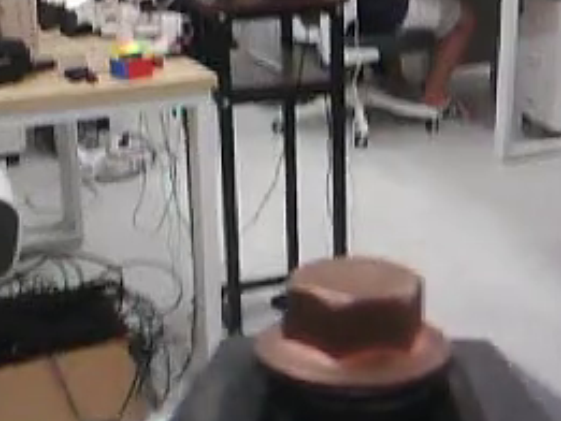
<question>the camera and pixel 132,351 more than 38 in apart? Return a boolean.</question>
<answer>true</answer>
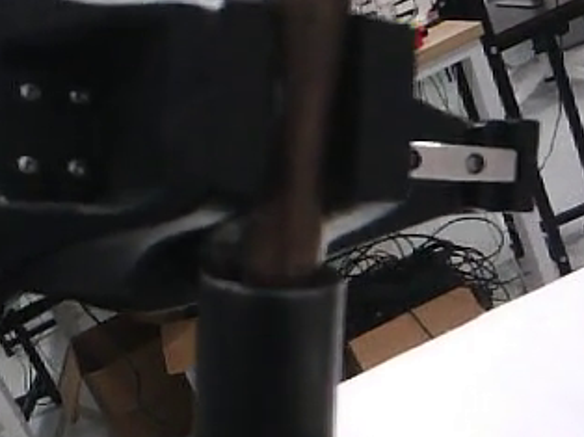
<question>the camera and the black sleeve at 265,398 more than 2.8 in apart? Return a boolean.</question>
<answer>true</answer>
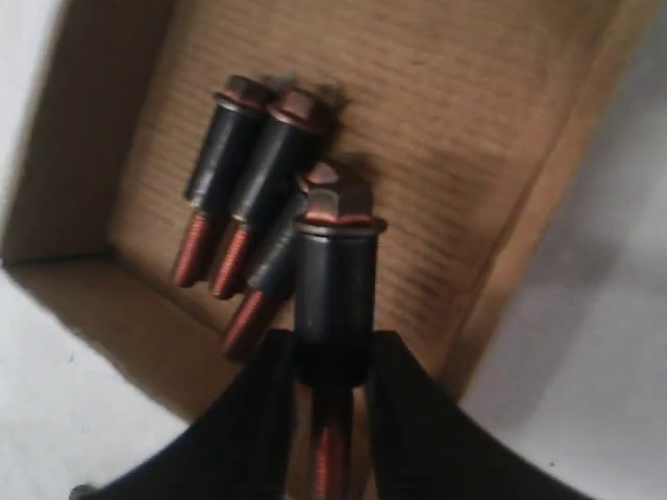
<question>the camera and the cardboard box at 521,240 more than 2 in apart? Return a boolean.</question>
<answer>true</answer>
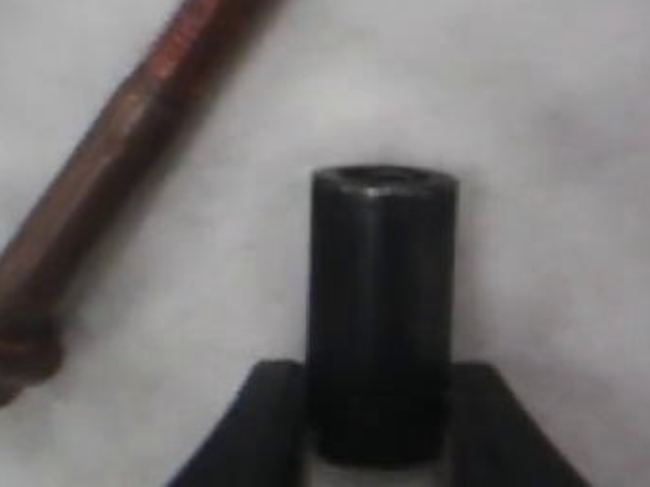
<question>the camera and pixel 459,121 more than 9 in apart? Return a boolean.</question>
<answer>false</answer>
